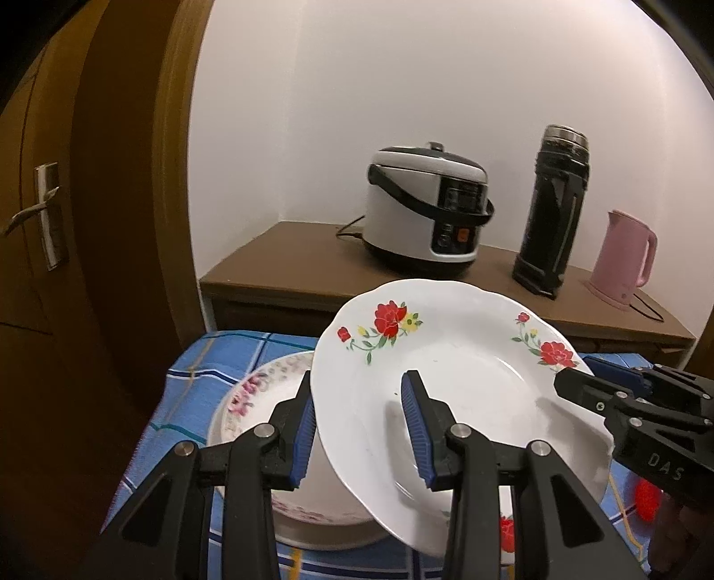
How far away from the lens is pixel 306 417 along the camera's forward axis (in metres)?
0.090

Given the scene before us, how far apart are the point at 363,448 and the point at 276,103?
2.170 feet

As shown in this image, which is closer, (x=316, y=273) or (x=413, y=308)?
(x=413, y=308)

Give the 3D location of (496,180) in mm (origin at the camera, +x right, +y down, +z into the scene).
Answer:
(370, -338, 616)

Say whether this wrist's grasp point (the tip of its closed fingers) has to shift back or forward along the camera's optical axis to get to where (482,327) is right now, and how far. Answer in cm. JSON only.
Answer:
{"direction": "forward", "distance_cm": 4.1}

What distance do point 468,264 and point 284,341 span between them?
1.026ft

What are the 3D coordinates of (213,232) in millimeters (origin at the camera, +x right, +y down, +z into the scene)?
(-225, -112, 367)

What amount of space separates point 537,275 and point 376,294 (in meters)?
0.419

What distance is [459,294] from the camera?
0.585ft

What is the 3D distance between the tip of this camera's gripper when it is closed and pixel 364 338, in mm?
21

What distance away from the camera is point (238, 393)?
0.206m

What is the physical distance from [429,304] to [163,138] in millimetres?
315

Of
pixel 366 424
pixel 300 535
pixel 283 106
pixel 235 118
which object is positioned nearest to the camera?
pixel 366 424

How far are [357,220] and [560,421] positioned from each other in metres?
0.636

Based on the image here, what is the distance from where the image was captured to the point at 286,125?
566 mm

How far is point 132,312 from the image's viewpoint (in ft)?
0.949

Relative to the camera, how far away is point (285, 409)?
0.090 meters

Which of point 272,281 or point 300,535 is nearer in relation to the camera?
point 300,535

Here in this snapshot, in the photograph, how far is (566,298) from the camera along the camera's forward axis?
0.444 meters

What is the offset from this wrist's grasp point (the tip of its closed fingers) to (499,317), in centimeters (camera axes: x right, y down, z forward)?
(9.7, -2.6, 4.1)

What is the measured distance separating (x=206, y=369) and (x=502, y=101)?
85.5cm

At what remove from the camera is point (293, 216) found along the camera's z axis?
0.693 metres

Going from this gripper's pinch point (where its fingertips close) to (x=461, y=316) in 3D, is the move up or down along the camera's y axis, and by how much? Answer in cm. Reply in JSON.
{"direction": "up", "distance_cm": 2.7}

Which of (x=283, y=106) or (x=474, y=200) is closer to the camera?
(x=474, y=200)

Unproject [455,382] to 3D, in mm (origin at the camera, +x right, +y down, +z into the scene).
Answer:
(56, 45, 149)

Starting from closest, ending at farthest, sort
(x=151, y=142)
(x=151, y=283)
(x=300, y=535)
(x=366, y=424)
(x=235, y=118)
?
(x=366, y=424) < (x=300, y=535) < (x=151, y=142) < (x=151, y=283) < (x=235, y=118)

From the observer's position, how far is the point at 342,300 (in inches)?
14.13
